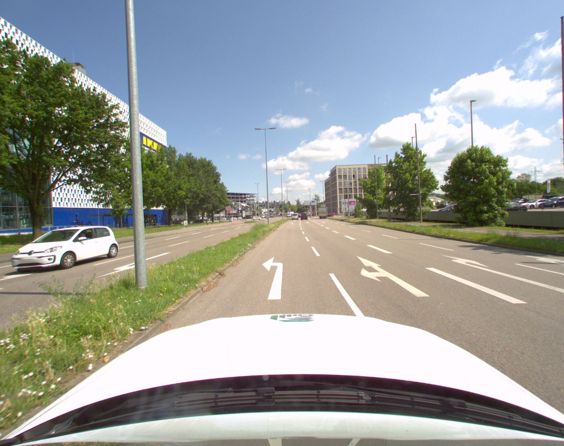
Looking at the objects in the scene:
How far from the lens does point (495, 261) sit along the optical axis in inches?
326

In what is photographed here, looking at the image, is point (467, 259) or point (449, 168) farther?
point (449, 168)

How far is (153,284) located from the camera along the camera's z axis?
198 inches

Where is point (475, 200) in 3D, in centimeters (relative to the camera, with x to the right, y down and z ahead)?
(1532, -178, 2044)

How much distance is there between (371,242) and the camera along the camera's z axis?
14.6 m

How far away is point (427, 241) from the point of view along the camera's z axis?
49.4ft

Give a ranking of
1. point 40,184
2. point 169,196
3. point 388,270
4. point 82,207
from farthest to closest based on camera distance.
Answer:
point 82,207 > point 169,196 > point 40,184 > point 388,270

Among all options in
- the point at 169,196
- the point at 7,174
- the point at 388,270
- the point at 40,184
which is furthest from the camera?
the point at 169,196

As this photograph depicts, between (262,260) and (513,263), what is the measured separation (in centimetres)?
783

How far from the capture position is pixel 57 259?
30.9ft

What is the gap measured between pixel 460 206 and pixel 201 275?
23135 millimetres

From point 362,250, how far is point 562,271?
6.07m

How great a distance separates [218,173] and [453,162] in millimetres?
67311

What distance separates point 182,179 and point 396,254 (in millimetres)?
52688

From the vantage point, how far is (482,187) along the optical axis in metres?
20.2

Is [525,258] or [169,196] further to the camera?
[169,196]

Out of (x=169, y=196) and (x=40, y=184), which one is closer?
(x=40, y=184)

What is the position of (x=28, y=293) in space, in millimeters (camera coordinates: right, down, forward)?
(-5819, 1572, 6232)

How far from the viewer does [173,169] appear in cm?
5189

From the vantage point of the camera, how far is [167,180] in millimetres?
42453

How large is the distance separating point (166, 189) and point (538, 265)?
44.9 metres

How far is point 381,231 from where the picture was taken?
74.9 ft

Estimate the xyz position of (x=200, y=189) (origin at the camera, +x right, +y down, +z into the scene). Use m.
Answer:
(-17.13, -6.88, 55.38)
